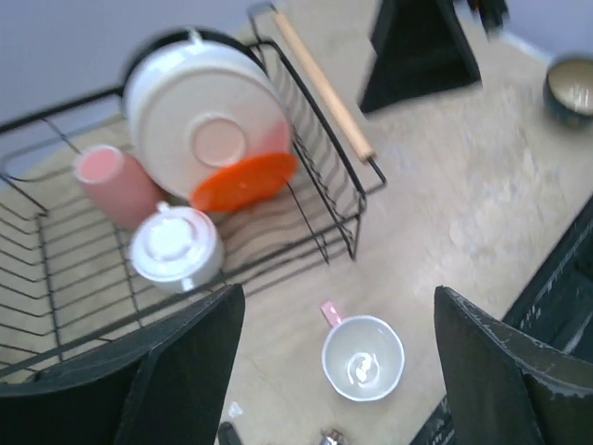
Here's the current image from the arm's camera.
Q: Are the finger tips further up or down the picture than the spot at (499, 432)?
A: up
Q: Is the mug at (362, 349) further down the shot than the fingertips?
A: yes
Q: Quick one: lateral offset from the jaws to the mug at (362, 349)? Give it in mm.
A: 13 millimeters to the right
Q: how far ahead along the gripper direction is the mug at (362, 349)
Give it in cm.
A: around 15 centimeters
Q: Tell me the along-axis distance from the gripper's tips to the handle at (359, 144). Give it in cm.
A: around 26 centimeters
